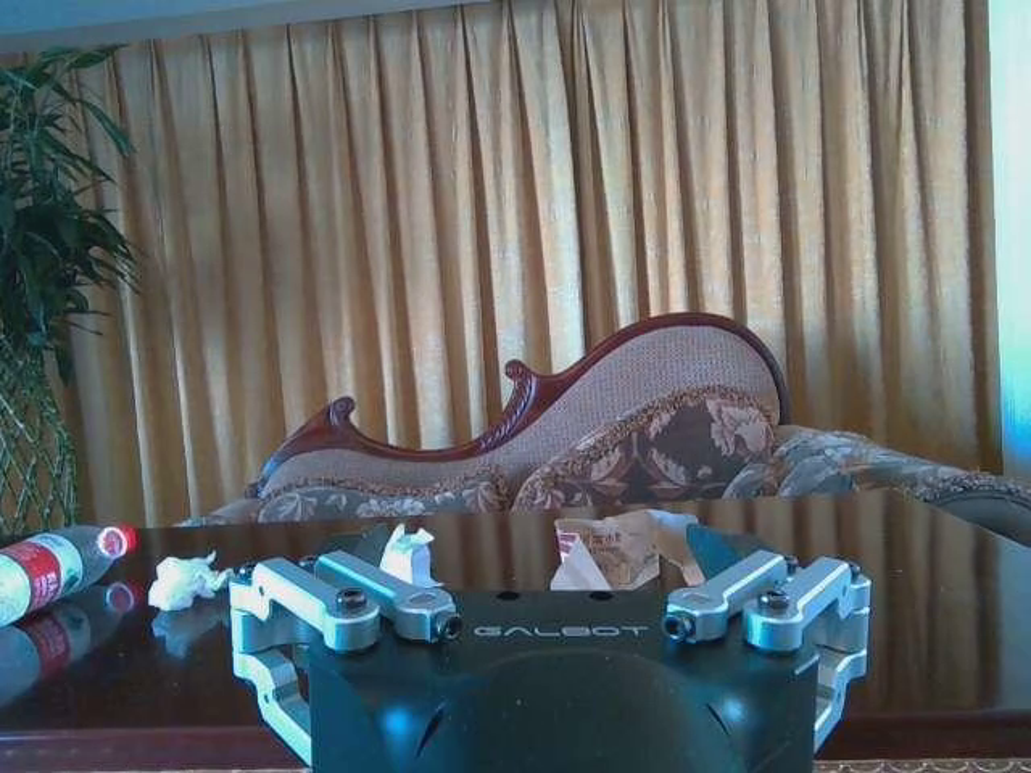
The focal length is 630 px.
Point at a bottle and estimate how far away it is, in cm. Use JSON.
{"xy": [52, 564], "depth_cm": 55.7}
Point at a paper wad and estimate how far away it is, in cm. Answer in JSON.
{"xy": [609, 554], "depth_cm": 49.7}
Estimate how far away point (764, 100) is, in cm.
240.3
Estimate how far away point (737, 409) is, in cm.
165.3
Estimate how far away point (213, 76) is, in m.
2.51
